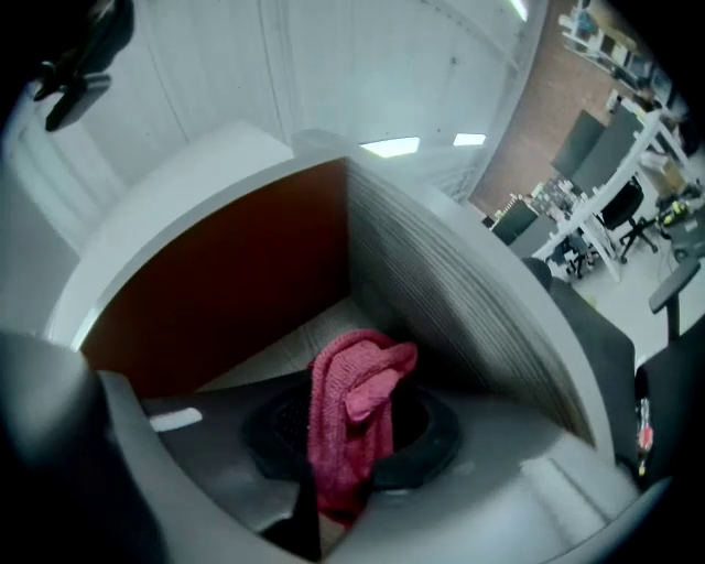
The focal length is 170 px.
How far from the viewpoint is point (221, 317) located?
76 mm

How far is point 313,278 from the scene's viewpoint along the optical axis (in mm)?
105

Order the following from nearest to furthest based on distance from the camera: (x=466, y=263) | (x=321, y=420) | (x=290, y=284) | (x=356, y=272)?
(x=466, y=263) → (x=321, y=420) → (x=290, y=284) → (x=356, y=272)

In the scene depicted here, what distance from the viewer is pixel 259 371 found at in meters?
0.14

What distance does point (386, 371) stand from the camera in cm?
7.4

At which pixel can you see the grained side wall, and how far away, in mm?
[464,296], 46 mm

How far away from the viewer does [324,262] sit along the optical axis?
0.10m

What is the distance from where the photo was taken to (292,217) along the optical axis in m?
0.06

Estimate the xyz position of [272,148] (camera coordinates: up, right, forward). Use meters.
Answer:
(0.371, -0.224, 0.366)

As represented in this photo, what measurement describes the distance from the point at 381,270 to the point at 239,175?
41.9 centimetres

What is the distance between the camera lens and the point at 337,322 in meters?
0.16

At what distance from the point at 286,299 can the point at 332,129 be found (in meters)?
2.00

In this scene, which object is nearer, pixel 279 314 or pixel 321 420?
pixel 321 420

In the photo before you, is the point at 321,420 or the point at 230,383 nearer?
the point at 321,420

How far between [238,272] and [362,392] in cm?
7.6

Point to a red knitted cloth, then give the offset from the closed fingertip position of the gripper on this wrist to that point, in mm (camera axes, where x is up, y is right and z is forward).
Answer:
(356, 408), offset (-5, 8, -41)

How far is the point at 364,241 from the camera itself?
0.08 m

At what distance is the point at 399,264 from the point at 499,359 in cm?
5.2

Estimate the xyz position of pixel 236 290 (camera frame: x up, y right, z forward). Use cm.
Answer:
(-0.4, -5.6, 7.0)
